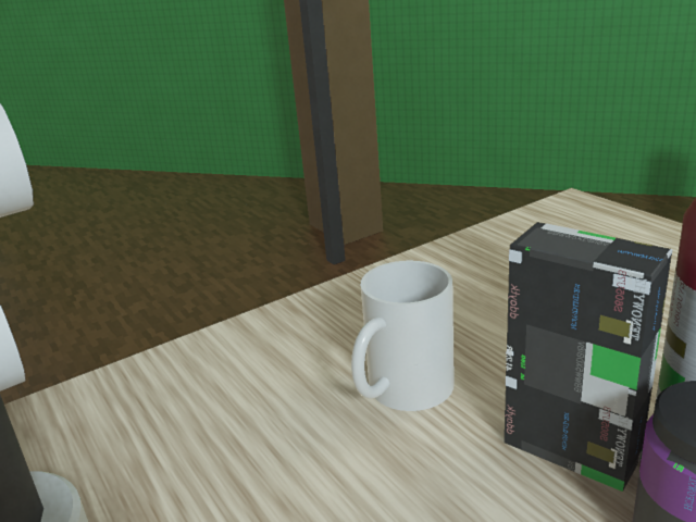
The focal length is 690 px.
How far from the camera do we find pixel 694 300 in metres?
0.419

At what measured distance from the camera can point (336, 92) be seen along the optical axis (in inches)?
101.14

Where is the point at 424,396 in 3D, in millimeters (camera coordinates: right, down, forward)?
(63, 111, 564)

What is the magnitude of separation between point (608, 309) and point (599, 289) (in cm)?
1.4

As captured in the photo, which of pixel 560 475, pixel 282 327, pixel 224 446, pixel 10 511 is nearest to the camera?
pixel 10 511

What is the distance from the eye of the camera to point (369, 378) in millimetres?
591

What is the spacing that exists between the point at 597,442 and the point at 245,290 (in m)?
2.157

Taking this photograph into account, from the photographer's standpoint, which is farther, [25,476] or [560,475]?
[560,475]

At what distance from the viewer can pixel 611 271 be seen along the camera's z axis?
41.3 cm

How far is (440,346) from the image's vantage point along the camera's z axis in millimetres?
551

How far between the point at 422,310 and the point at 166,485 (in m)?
0.233

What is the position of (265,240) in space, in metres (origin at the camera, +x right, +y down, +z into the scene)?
(-0.350, -0.086, 2.940)

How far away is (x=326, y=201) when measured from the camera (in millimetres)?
2564

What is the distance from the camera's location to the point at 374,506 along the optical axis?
0.482 m

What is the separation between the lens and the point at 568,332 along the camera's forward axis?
450mm

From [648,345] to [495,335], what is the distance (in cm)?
23.0

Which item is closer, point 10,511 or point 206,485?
point 10,511

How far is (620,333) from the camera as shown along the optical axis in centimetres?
42.6

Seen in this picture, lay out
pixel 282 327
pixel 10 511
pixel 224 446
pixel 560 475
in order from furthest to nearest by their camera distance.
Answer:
pixel 282 327 → pixel 224 446 → pixel 560 475 → pixel 10 511

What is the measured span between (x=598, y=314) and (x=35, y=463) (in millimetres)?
442

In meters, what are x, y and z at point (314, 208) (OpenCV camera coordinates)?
(-0.142, -0.226, 2.958)

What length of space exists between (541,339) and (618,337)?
53mm
